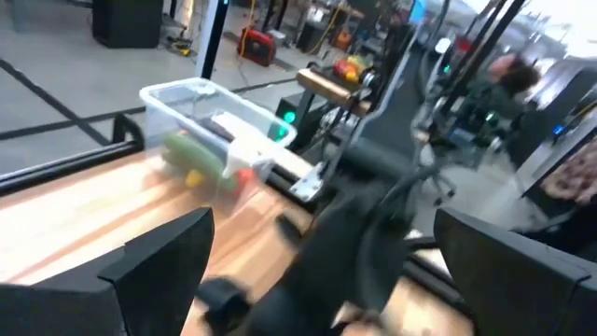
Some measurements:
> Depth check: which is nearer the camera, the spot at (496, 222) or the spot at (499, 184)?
The spot at (496, 222) is nearer.
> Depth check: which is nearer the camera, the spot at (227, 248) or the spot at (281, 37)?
The spot at (227, 248) is nearer.
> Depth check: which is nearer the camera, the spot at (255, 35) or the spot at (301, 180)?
The spot at (301, 180) is nearer.
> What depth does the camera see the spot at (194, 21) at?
That's 4.18m.
